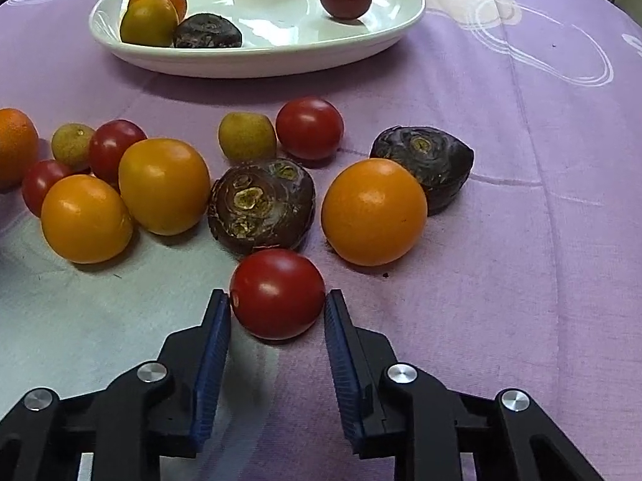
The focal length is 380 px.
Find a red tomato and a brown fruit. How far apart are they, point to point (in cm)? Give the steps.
Red tomato: at (277, 291), depth ≈ 11.2 cm
Brown fruit: at (262, 204), depth ≈ 13.6 cm
Gap across the image ≈ 2.6 cm
Depth gap = 13.6 − 11.2 = 2.4 cm
Distance = √(gap across the image² + depth gap²) = √(2.6² + 2.4²) = 3.5 cm
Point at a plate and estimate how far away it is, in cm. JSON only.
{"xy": [269, 64], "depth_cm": 18.6}
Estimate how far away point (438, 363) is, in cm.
11.6
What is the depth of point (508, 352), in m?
0.114
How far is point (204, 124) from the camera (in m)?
0.198
